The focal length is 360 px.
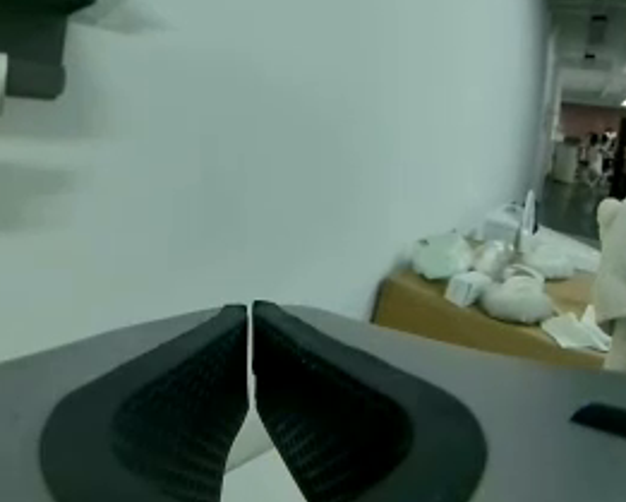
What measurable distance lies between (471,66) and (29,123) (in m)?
1.25

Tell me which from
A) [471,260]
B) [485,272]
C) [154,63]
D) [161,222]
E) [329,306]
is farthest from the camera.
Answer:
[485,272]

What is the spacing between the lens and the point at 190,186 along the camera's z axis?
39.3 centimetres

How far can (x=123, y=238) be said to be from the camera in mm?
352

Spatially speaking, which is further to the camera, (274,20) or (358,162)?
(358,162)

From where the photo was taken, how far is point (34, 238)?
280mm

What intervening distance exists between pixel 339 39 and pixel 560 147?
18.542 ft

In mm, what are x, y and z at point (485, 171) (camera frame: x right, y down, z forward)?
(762, -307, 1557)

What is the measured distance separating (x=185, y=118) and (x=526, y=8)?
2519 mm

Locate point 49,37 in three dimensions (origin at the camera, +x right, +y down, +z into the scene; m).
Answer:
(-0.215, -0.163, 0.210)

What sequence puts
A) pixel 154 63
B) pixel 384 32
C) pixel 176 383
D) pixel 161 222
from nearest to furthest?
1. pixel 176 383
2. pixel 154 63
3. pixel 161 222
4. pixel 384 32

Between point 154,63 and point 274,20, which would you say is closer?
point 154,63

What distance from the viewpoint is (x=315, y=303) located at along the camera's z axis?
0.71m

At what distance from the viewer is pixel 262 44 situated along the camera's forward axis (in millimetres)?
394

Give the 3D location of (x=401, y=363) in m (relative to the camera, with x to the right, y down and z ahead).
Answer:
(0.020, 0.026, 0.086)

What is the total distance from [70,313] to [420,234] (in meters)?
0.91

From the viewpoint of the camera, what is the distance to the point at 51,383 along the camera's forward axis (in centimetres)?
6.6

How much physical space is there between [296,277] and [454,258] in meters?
0.46

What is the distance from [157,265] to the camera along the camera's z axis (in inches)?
15.73

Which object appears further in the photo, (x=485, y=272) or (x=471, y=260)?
(x=485, y=272)

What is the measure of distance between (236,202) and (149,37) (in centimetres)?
23.3

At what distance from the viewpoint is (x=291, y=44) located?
1.415 feet

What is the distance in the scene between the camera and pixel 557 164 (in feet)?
16.02
